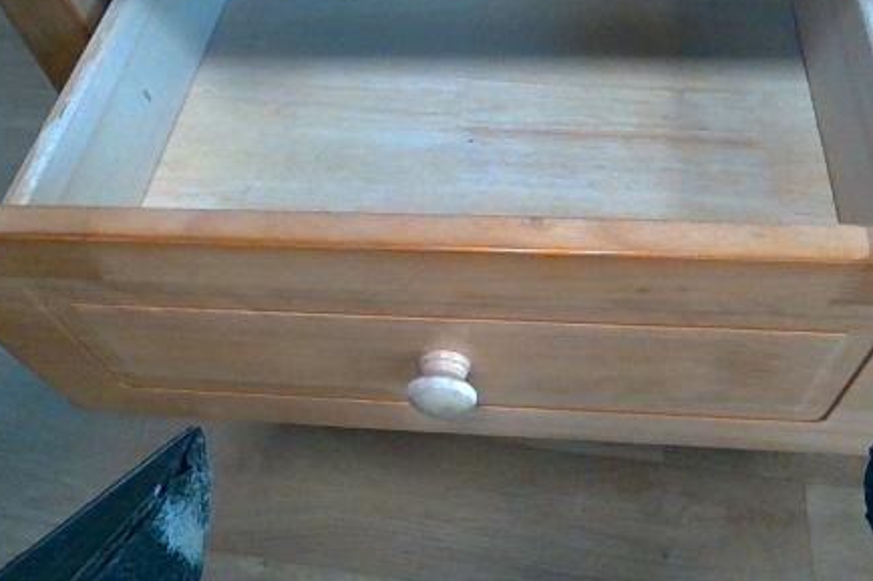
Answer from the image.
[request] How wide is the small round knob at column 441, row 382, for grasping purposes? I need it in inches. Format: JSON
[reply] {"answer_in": 0.8}
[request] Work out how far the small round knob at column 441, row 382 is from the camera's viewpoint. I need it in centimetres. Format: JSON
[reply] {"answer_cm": 27.8}
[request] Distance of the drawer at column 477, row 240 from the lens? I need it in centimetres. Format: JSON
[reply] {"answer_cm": 23.5}
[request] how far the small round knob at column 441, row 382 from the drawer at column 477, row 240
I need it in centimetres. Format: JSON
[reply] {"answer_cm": 6.5}
